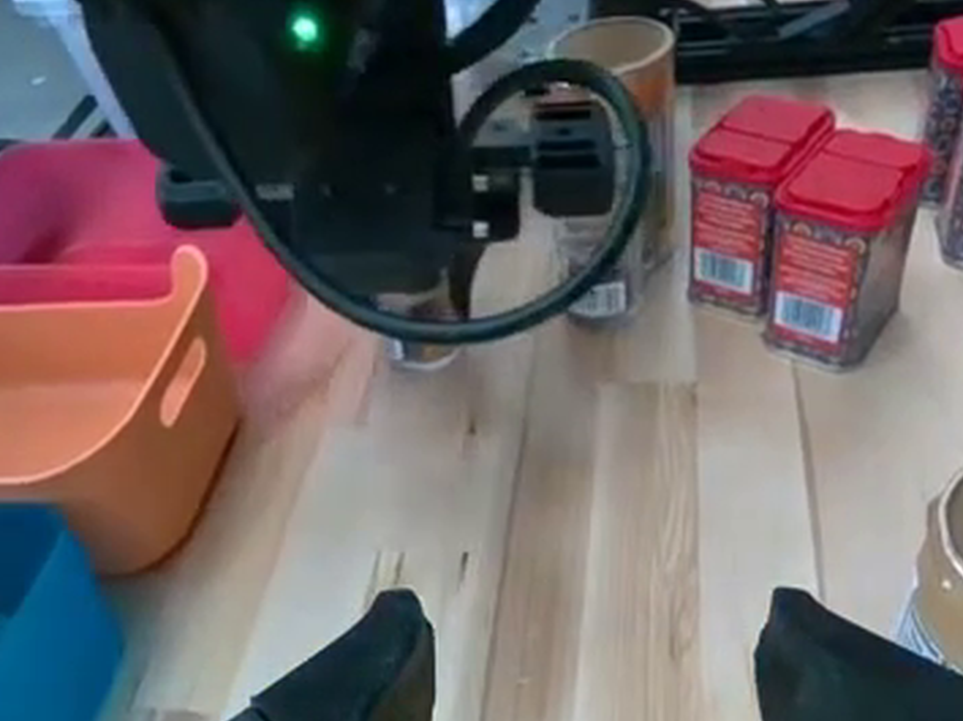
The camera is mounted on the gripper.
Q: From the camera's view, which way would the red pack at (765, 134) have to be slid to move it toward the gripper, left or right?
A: left
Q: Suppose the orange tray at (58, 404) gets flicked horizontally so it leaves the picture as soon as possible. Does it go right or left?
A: left
